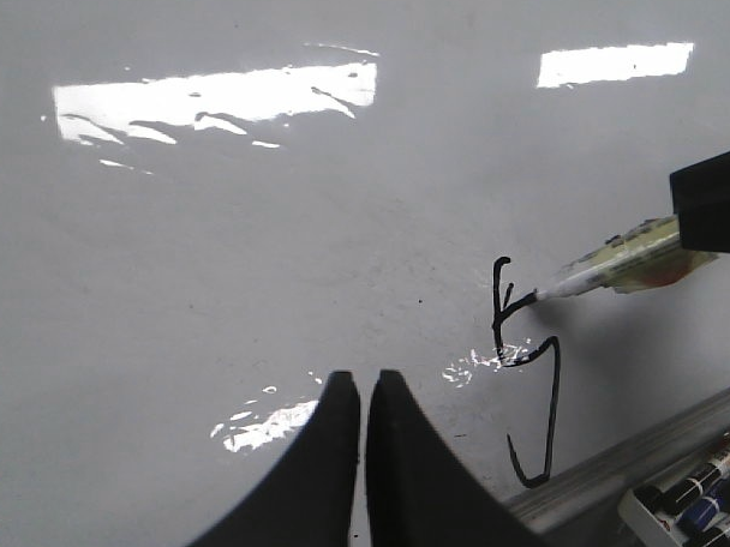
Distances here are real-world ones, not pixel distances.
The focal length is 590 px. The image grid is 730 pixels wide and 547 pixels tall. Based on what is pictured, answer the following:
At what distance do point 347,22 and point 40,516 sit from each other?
239 millimetres

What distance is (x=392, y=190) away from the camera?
27.8 cm

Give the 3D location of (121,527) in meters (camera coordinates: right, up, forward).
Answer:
(-0.084, -0.087, 0.211)

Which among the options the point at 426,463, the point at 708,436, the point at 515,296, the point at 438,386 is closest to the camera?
the point at 426,463

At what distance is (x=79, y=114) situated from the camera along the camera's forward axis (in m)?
0.227

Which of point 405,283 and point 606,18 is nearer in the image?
point 405,283

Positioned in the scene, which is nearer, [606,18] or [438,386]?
[438,386]

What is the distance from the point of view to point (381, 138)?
0.280 m

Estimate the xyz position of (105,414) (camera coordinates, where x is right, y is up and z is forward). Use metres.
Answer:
(-0.092, -0.050, 0.215)

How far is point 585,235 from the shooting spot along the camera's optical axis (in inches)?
12.68

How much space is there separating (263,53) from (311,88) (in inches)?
1.01

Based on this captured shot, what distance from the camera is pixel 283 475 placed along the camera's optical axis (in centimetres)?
7.7

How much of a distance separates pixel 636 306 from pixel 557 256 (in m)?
0.058

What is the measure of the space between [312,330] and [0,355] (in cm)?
11.1

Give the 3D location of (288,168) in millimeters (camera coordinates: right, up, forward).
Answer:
(-34, 46, 258)

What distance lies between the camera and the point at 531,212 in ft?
1.017

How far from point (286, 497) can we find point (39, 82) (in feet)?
0.695

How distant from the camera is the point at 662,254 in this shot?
0.819ft

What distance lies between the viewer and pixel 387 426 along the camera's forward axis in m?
0.091

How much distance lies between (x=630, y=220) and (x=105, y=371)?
0.280 meters

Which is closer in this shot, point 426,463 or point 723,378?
point 426,463

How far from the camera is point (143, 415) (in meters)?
0.220

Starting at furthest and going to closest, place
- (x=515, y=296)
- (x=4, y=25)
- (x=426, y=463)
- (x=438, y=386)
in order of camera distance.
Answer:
1. (x=515, y=296)
2. (x=438, y=386)
3. (x=4, y=25)
4. (x=426, y=463)
